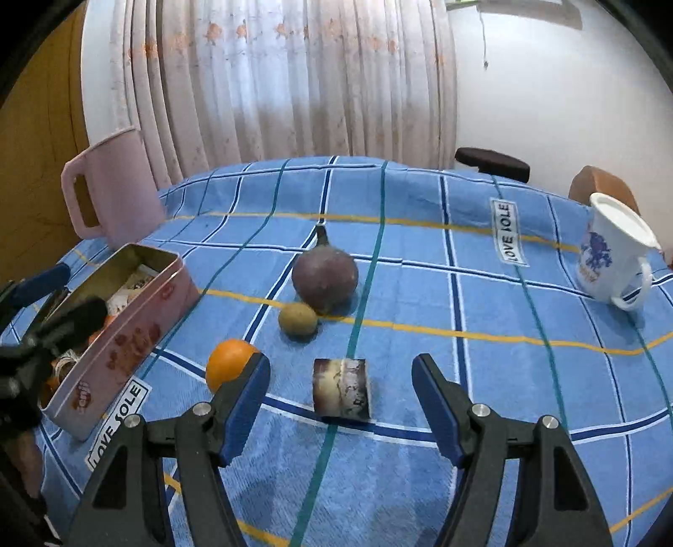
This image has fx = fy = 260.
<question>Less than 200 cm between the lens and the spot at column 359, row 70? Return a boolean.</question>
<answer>true</answer>
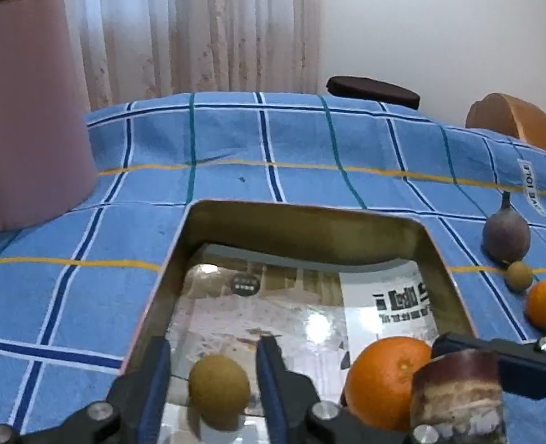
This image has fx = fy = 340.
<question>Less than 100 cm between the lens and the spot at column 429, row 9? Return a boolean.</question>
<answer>false</answer>
